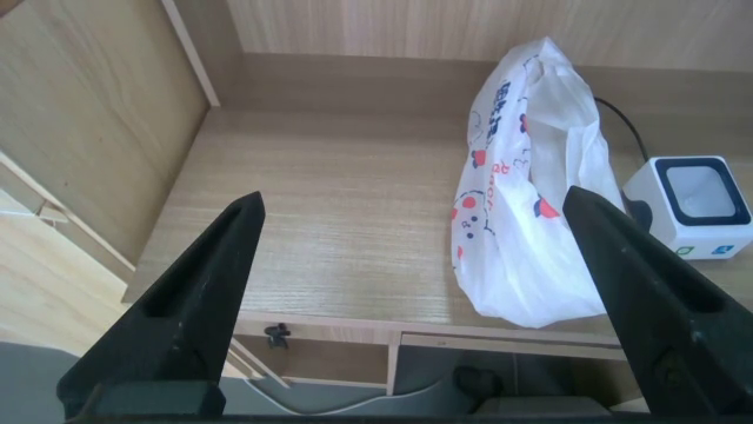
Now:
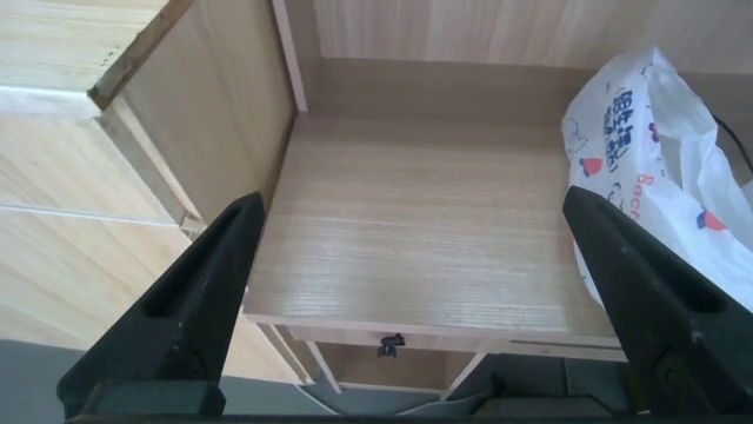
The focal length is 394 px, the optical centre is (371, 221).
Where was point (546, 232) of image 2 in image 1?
[434, 223]
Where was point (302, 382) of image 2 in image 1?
[248, 376]
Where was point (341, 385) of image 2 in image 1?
[287, 380]
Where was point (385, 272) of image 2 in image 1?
[267, 262]
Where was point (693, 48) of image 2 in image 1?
[605, 43]
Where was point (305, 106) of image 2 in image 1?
[217, 101]
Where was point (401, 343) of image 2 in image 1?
[286, 333]
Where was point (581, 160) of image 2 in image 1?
[473, 152]
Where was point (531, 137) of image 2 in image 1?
[437, 130]
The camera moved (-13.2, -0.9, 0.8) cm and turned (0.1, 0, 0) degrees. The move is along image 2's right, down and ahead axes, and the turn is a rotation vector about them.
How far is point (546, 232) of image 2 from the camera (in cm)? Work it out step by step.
In image 1: (434, 223)
Lens distortion: small
With the camera's turn undone = (434, 223) rotated by (-0.1, 0, 0) degrees = (434, 224)
Shift in x = 434 − 546 = -112 px
Pixels from centre = 434 − 371 = 63 px
Depth = (focal length × move right − pixels from centre × move ahead) / shift = (394 × (-13.2) − 63 × 0.8) / (-112) = (-5200.8 − 50.4) / (-112) = -5251.2 / (-112) = 46.9 cm
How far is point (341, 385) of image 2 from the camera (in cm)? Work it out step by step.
In image 1: (287, 380)
Lens distortion: small
With the camera's turn undone = (287, 380) rotated by (-0.1, 0, 0) degrees = (287, 381)
Shift in x = 287 − 341 = -54 px
Pixels from centre = 287 − 371 = -84 px
Depth = (focal length × move right − pixels from centre × move ahead) / shift = (394 × (-13.2) − (-84) × 0.8) / (-54) = (-5200.8 − (-67.2)) / (-54) = -5133.6 / (-54) = 95.1 cm
